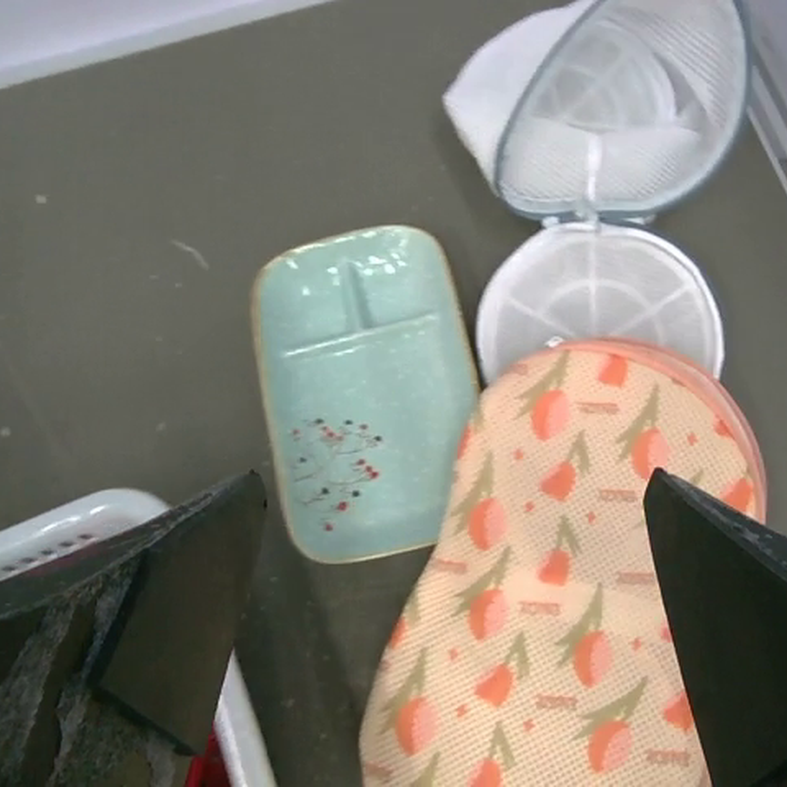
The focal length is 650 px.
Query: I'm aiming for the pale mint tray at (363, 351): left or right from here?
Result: left
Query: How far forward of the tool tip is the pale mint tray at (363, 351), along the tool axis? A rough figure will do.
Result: 0.23 metres
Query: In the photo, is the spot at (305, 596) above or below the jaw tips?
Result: below
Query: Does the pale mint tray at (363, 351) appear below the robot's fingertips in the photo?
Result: no
